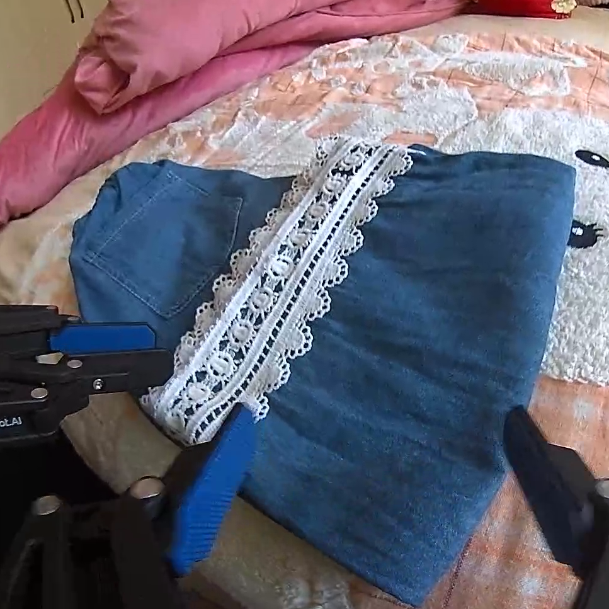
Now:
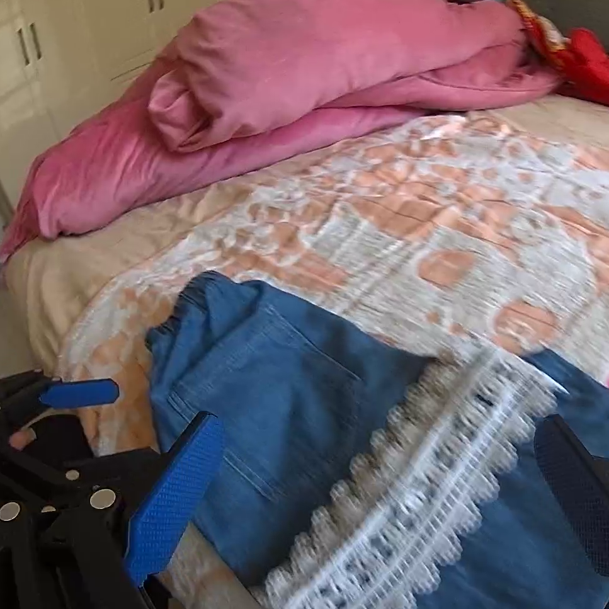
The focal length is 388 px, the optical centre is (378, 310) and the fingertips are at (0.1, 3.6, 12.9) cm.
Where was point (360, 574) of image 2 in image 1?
[234, 350]
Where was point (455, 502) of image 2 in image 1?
[321, 259]
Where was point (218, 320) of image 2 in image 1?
[127, 191]
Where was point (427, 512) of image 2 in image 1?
[295, 274]
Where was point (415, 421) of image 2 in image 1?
[285, 208]
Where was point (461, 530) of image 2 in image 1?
[329, 283]
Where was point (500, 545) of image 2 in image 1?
[375, 293]
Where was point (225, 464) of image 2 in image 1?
[125, 292]
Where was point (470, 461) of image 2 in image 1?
[333, 221]
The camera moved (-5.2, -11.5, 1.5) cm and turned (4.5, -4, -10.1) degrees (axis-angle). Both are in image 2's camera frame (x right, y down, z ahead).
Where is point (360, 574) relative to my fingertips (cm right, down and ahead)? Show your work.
In image 1: (234, 350)
Lens distortion: too large to triangulate
Estimated depth ~ 16.6 cm
Right of the camera ~ -0.9 cm
Down from the camera ~ 13.7 cm
Offset = (right, down, depth) - fingertips = (-0.9, 13.7, 16.6) - (0.1, 3.6, 12.9) = (-1.0, 10.1, 3.7) cm
Between the fingers? no
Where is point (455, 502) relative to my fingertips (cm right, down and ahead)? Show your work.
In image 1: (321, 259)
Lens distortion: too large to triangulate
Estimated depth ~ 18.2 cm
Right of the camera ~ 4.0 cm
Down from the camera ~ 10.1 cm
Offset = (right, down, depth) - fingertips = (4.0, 10.1, 18.2) - (0.1, 3.6, 12.9) = (3.9, 6.5, 5.3) cm
Between the fingers? no
